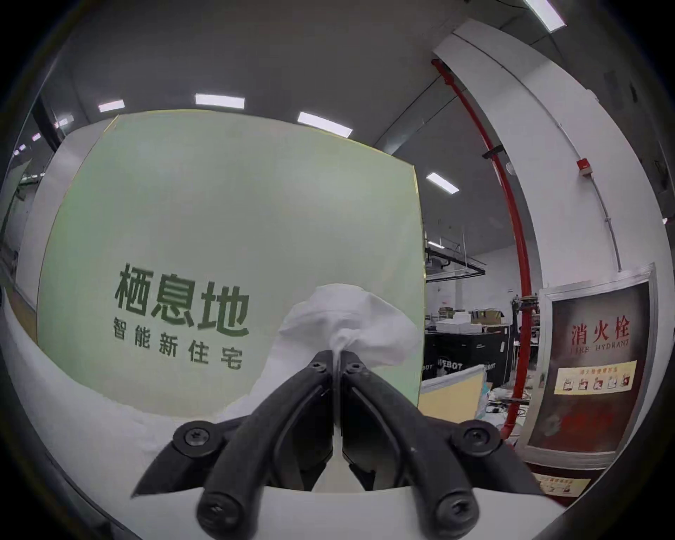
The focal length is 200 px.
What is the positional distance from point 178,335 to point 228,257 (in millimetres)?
182

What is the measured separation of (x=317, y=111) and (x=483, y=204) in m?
4.815

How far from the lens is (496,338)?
218.1 centimetres

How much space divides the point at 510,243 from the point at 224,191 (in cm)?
867.8

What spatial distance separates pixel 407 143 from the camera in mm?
3219

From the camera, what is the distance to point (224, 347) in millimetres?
310

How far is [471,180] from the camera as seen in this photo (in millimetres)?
3726

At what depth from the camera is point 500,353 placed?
7.056 ft

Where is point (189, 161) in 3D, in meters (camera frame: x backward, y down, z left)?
(-0.350, -0.265, 0.360)

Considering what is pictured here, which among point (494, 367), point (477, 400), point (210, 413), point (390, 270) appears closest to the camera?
point (210, 413)

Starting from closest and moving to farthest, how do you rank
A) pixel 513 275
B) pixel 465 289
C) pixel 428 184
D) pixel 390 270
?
pixel 390 270, pixel 428 184, pixel 513 275, pixel 465 289

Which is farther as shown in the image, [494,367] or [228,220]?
[494,367]

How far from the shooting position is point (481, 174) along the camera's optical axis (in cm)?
341.7

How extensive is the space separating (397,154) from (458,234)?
4.213m

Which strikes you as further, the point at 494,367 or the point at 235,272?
the point at 494,367

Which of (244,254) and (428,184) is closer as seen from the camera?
(244,254)

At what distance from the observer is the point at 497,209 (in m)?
4.354

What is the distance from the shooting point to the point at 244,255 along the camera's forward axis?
36.3 centimetres

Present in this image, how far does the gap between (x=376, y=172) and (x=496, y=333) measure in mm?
3006

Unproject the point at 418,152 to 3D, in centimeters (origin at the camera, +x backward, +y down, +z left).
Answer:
(-338.1, -238.8, -164.6)

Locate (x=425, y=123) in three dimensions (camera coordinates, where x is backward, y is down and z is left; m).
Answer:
(-2.443, -2.366, -1.409)

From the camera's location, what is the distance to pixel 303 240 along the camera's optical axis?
41.3 centimetres

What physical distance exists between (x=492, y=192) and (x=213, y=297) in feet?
19.167
